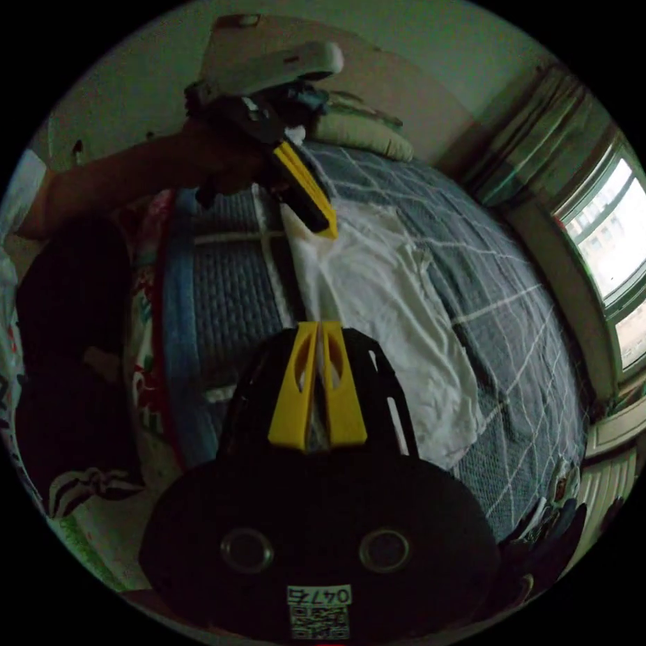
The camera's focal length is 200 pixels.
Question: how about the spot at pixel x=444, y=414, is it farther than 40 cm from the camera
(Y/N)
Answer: N

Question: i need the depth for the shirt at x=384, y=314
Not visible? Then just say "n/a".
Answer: About 25.8 cm.

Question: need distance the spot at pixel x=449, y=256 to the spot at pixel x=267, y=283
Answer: Roughly 42.5 cm.

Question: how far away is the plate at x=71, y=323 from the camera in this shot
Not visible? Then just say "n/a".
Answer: n/a

